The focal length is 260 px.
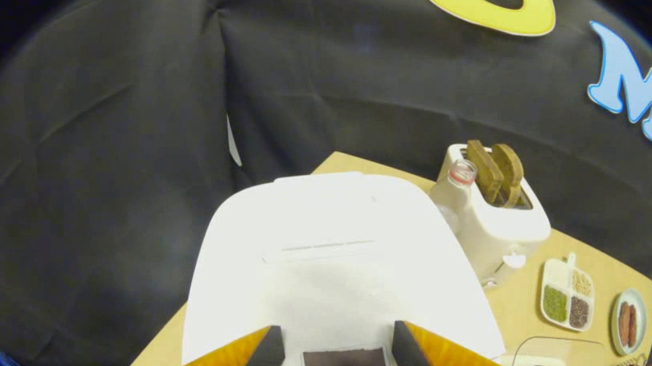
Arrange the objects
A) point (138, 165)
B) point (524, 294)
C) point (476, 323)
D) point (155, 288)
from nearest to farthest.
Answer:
point (476, 323)
point (524, 294)
point (138, 165)
point (155, 288)

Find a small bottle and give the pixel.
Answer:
(461, 175)

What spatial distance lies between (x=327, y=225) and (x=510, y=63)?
0.434 meters

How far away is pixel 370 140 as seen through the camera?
1.773ft

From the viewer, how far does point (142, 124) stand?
471 millimetres

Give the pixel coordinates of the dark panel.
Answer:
(342, 361)

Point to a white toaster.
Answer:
(498, 221)

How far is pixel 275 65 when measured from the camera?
50.1cm

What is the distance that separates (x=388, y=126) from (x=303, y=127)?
0.195 meters

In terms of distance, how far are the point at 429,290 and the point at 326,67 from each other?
1.556 ft

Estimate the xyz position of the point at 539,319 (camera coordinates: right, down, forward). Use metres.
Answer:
(0.316, 0.209, 0.222)

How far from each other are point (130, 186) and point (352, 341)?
61.4cm

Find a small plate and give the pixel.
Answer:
(627, 321)

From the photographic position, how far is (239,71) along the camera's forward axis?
53.4 cm

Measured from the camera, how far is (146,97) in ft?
1.489

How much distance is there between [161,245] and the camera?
23.58 inches

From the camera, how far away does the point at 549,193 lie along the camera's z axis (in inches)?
16.05

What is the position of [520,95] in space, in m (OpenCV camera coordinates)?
(0.339, -0.197, 0.338)

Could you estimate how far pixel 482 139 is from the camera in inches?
16.83

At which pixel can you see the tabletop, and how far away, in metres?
[527, 313], 0.238 metres

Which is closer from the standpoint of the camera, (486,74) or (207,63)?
(486,74)
